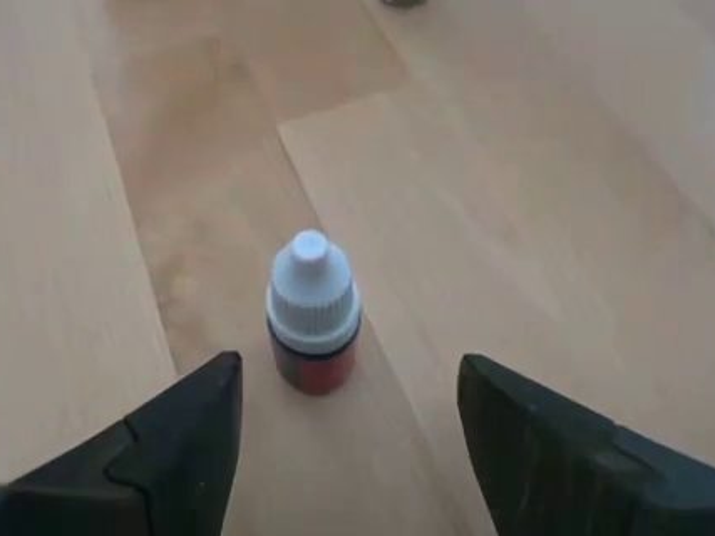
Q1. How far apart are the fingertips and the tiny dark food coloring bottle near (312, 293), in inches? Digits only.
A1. 1.0

